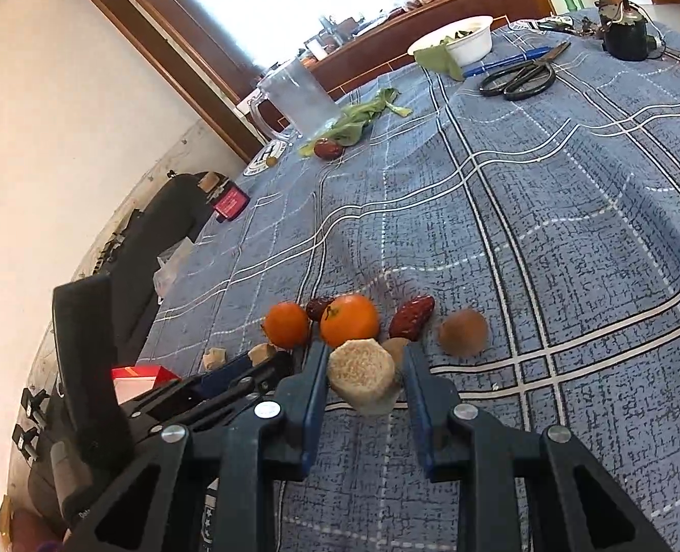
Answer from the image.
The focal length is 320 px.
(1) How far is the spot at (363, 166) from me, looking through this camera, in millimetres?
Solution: approx. 326 mm
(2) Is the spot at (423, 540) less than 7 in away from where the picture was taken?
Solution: yes
